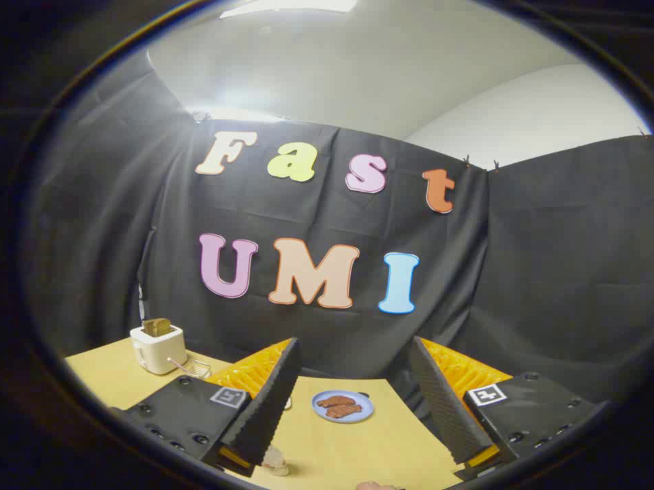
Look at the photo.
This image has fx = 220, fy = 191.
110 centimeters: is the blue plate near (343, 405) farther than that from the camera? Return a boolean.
False
